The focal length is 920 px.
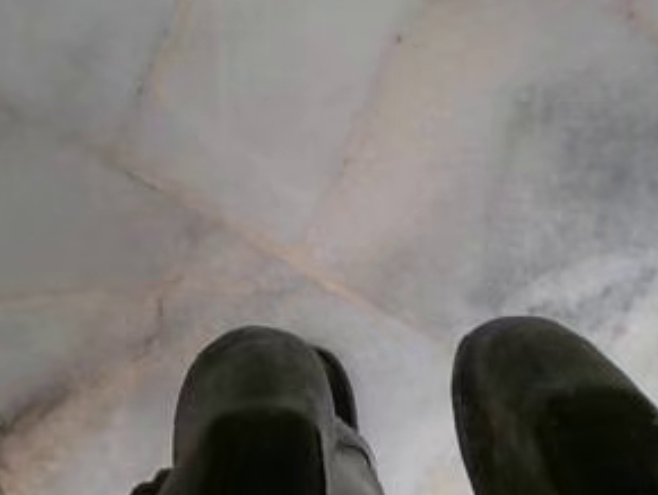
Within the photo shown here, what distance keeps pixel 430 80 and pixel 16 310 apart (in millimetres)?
321

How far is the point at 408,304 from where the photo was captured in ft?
2.015

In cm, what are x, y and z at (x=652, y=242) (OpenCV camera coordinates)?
(21.3, -0.2, 61.7)

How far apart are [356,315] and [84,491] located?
8.78 inches

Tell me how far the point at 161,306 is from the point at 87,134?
128 mm

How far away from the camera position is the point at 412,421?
612 mm

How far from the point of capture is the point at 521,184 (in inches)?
24.27

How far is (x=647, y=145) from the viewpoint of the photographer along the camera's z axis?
2.028ft

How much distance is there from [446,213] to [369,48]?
12.1cm

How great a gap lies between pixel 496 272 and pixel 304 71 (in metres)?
0.186

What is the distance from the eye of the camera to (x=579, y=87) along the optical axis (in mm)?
618

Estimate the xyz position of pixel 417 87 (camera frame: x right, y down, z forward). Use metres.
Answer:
(0.057, -0.106, 0.618)

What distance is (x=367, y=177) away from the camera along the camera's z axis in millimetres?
616

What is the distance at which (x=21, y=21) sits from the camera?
0.618 metres

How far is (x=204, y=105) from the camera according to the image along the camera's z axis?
2.024 ft

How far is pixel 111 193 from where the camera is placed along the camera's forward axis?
2.017ft

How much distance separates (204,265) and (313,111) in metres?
0.126

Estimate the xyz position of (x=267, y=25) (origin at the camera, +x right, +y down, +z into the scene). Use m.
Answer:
(-0.042, -0.148, 0.619)
